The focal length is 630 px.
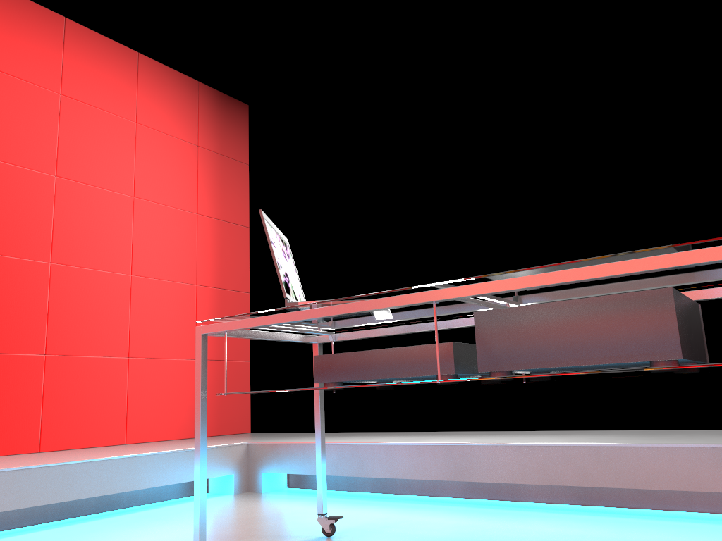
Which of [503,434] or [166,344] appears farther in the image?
[166,344]

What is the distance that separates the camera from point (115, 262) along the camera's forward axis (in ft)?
12.3

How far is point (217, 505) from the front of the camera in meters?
2.87

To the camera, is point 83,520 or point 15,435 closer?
point 83,520

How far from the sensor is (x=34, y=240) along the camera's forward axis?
3360 mm

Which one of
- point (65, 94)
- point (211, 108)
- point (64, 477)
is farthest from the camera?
point (211, 108)

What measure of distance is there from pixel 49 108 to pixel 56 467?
2.08m

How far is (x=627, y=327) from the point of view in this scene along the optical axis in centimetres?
127

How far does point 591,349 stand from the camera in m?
1.31

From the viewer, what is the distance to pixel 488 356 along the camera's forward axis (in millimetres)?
1437

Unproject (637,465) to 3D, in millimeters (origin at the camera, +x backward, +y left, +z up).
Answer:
(-2197, -970, -687)

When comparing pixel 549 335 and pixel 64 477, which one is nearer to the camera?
pixel 549 335

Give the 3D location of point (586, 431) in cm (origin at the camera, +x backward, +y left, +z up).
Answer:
(-302, -109, -78)

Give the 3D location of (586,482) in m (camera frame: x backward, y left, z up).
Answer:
(-2.29, -0.82, -0.78)

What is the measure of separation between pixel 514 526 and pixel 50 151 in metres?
3.07

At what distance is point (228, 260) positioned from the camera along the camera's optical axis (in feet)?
14.7

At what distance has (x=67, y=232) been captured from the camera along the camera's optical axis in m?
3.52

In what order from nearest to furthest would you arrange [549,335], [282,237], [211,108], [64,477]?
[549,335]
[282,237]
[64,477]
[211,108]

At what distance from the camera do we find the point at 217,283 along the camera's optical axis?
14.3 ft

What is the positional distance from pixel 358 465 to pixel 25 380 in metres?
1.77

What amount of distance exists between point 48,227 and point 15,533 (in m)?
1.67

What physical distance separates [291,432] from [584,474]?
7.57ft

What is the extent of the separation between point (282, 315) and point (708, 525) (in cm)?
156
